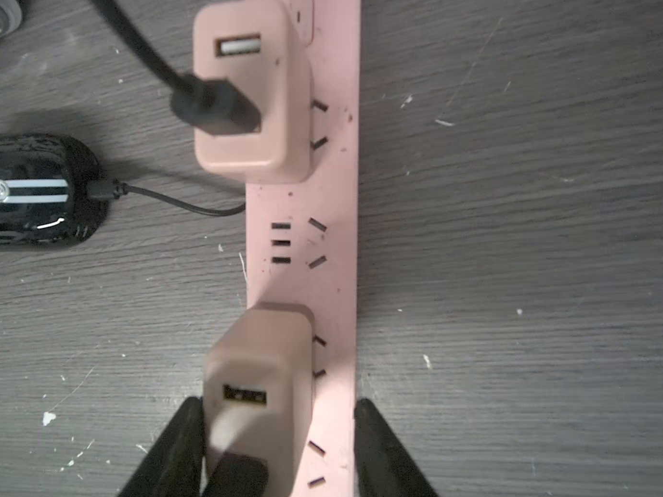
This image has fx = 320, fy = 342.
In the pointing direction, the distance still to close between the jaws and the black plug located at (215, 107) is 16 mm.
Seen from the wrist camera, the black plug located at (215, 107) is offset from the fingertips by 18 mm left.
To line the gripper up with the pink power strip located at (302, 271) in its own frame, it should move 3 mm right and 22 mm up.
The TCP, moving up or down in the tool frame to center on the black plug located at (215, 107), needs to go 78 mm up.
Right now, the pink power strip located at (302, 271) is 43 mm from the gripper tips.
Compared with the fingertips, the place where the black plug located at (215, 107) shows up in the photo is higher.
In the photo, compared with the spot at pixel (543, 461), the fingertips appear higher.
